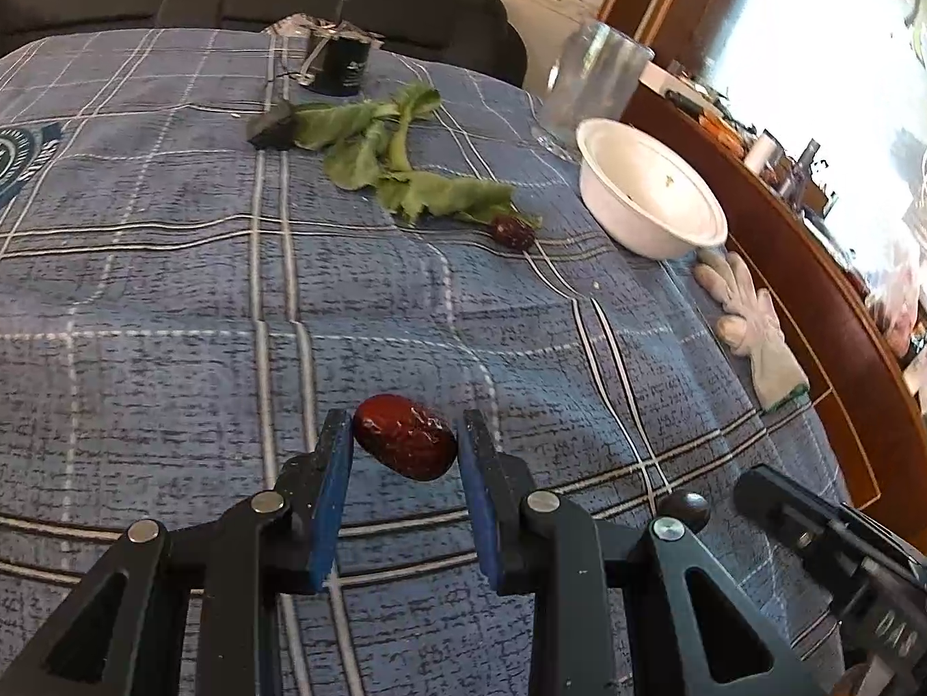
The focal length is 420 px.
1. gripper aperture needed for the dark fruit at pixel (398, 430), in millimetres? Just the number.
21
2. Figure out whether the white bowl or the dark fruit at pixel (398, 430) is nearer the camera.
dark fruit
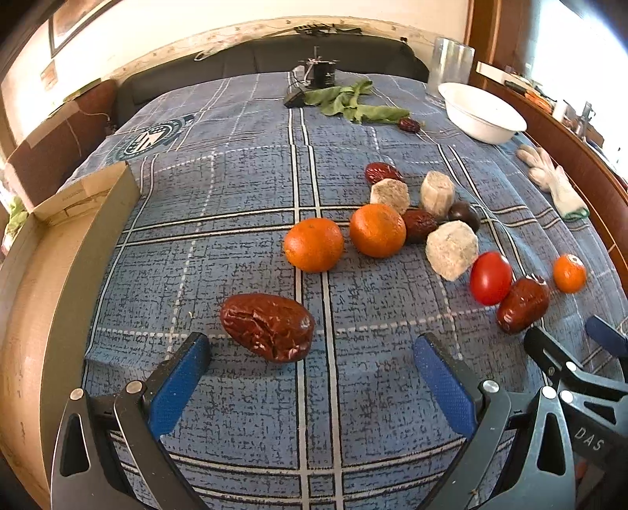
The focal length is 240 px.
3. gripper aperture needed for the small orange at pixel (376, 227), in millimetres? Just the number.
33
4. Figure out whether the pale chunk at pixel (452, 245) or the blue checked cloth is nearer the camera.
blue checked cloth
